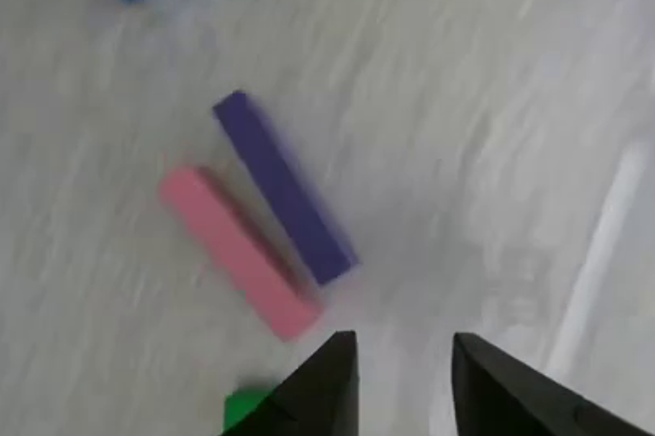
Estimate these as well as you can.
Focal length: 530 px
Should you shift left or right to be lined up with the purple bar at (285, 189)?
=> Left for the purple bar at (285, 189).
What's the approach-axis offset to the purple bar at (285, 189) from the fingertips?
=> That'd be 3.7in.
